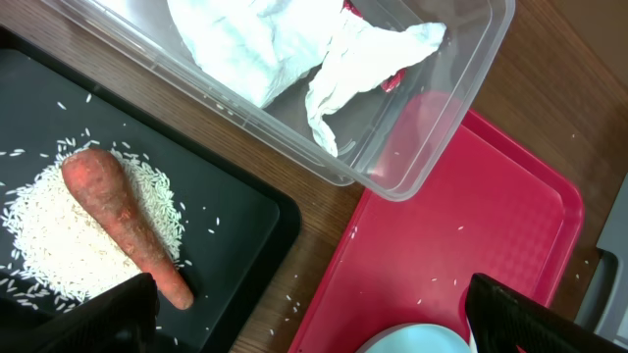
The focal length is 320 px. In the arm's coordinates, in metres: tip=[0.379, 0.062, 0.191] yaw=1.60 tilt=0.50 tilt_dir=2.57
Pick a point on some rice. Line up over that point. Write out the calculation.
Rice: pixel (55, 230)
Spot straight below the gripper: (247, 204)
Error right in the image ≈ -0.145 m
Error up in the image ≈ -0.017 m
Image right, in the arm's axes = (cos(yaw), sin(yaw)) = (cos(1.60), sin(1.60)) = (-0.029, 1.000)
Image up, in the arm's axes = (-sin(yaw), cos(yaw)) = (-1.000, -0.029)
Move = error right × image right + error up × image up = -0.145 × (-0.029, 1.000) + (-0.017) × (-1.000, -0.029) = (0.021, -0.145) m
Goal = tip + move = (0.379, 0.062) + (0.021, -0.145) = (0.400, -0.083) m
Length of the move = √(0.021² + (-0.145)²) = 0.147 m
Lined up before moving (within 0.02 m)? 0.147 ≥ 0.02, so no
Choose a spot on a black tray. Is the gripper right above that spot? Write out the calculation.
Black tray: pixel (236, 255)
Spot straight below the gripper: (247, 204)
Error right in the image ≈ -0.008 m
Error up in the image ≈ -0.047 m
Image right, in the arm's axes = (cos(yaw), sin(yaw)) = (cos(1.60), sin(1.60)) = (-0.029, 1.000)
Image up, in the arm's axes = (-sin(yaw), cos(yaw)) = (-1.000, -0.029)
Move = error right × image right + error up × image up = -0.008 × (-0.029, 1.000) + (-0.047) × (-1.000, -0.029) = (0.047, -0.007) m
Goal = tip + move = (0.379, 0.062) + (0.047, -0.007) = (0.426, 0.055) m
Length of the move = √(0.047² + (-0.007)²) = 0.048 m
Lined up (within 0.02 m)? 0.048 ≥ 0.02, so no
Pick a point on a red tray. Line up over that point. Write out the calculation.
Red tray: pixel (489, 221)
Spot straight below the gripper: (247, 204)
Error right in the image ≈ 0.279 m
Error up in the image ≈ -0.028 m
Image right, in the arm's axes = (cos(yaw), sin(yaw)) = (cos(1.60), sin(1.60)) = (-0.029, 1.000)
Image up, in the arm's axes = (-sin(yaw), cos(yaw)) = (-1.000, -0.029)
Move = error right × image right + error up × image up = 0.279 × (-0.029, 1.000) + (-0.028) × (-1.000, -0.029) = (0.020, 0.280) m
Goal = tip + move = (0.379, 0.062) + (0.020, 0.280) = (0.399, 0.342) m
Length of the move = √(0.020² + 0.280²) = 0.281 m
Lined up before moving (within 0.02 m)? 0.281 ≥ 0.02, so no
